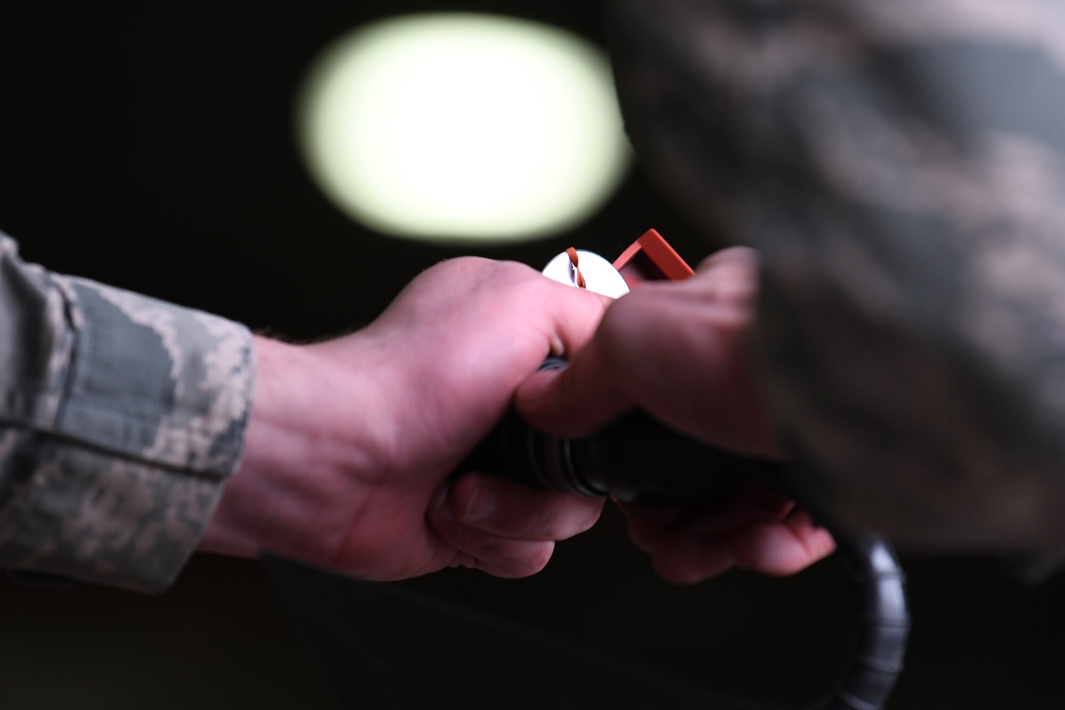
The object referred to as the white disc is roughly 2.6 cm long.
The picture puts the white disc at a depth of 40.4 cm.
